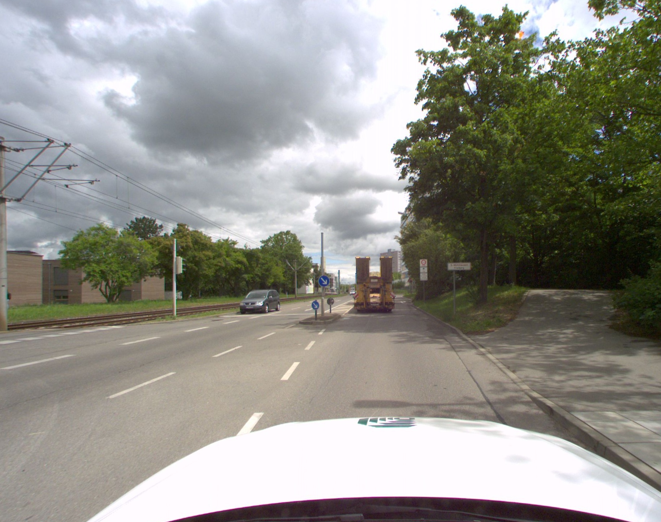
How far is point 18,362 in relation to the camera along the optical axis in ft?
28.7

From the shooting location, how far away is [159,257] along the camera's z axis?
37.5 metres

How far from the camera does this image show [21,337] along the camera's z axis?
12.7m

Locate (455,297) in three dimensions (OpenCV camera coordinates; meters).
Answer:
(9.10, 2.58, 24.18)

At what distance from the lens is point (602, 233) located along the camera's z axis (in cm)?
2060

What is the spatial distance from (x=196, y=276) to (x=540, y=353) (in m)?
41.1

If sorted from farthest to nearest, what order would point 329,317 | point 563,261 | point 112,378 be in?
point 563,261, point 329,317, point 112,378

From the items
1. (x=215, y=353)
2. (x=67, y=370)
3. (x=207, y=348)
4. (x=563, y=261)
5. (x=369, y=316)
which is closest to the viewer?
(x=67, y=370)

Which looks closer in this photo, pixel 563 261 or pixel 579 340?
pixel 579 340

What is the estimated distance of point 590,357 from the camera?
20.6ft

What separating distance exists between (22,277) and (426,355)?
48607 mm

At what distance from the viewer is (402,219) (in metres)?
15.3

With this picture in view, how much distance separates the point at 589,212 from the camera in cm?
1902

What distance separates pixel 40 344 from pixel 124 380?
651 centimetres

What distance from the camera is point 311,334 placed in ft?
38.8

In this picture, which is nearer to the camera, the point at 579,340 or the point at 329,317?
the point at 579,340

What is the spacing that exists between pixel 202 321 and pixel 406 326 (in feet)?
34.1

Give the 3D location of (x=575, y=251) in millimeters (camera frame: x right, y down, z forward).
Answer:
(17066, -700, 22142)

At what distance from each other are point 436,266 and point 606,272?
46.0 feet

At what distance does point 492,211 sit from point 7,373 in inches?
539

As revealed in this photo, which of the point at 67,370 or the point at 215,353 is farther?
the point at 215,353

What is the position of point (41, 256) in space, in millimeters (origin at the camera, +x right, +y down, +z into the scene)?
(-31621, -267, 44443)

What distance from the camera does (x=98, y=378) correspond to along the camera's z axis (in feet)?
22.4
